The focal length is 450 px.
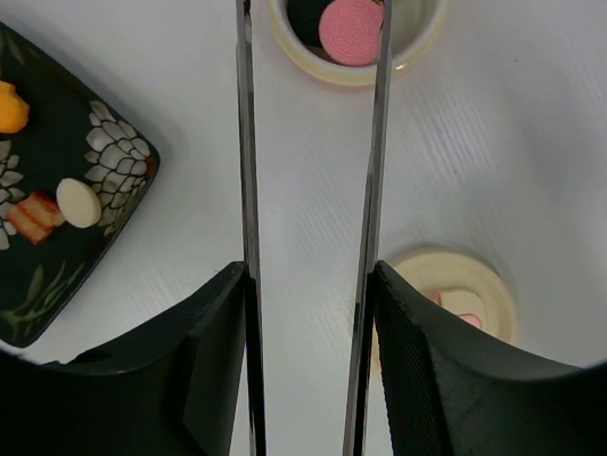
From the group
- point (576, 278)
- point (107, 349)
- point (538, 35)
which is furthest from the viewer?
point (576, 278)

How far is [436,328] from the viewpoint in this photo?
9.0cm

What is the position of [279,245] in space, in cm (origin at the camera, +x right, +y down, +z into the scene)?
(-1.8, 1.3, 34.2)

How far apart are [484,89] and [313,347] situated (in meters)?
0.232

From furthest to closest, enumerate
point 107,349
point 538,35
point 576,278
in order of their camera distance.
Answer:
point 576,278 → point 538,35 → point 107,349

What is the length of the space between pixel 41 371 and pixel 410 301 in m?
0.083

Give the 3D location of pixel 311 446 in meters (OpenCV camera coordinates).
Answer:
(0.006, 0.176, 0.362)

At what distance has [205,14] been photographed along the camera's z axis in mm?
324

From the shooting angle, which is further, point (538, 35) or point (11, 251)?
point (11, 251)

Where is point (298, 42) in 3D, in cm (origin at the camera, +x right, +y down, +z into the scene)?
(-0.3, -11.5, 27.2)

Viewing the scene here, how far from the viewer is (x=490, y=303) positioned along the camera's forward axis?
323mm

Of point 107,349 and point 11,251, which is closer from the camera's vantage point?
point 107,349

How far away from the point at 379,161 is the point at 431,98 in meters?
0.059

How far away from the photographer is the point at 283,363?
0.354m

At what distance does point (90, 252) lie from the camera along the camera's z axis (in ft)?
1.081

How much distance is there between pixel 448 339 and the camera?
0.085 meters

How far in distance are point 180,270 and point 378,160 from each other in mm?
175

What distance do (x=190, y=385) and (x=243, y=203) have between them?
0.265 metres

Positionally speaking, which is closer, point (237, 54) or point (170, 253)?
point (237, 54)

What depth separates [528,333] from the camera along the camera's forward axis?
0.341 m

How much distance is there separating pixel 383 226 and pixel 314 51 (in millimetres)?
134

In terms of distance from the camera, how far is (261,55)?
32.5 centimetres

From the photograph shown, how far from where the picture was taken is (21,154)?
1.103 feet
